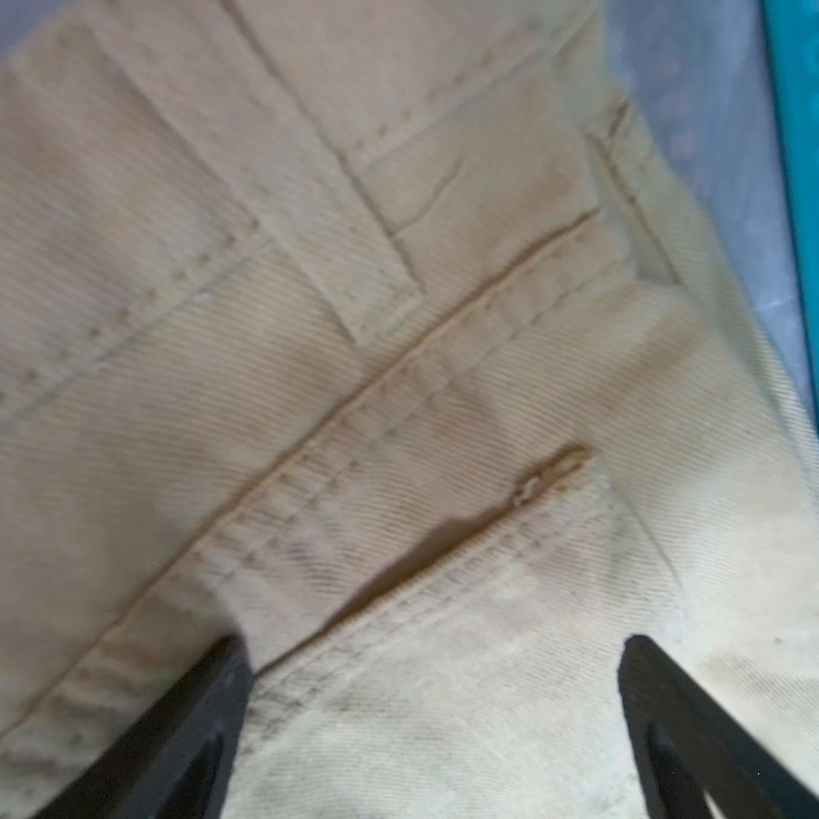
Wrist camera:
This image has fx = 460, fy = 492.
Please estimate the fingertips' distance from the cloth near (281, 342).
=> Close to 6.8 centimeters.
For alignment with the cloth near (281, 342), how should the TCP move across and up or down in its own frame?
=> It's 2.9 centimeters to the left and 5.9 centimeters up in the gripper's frame.
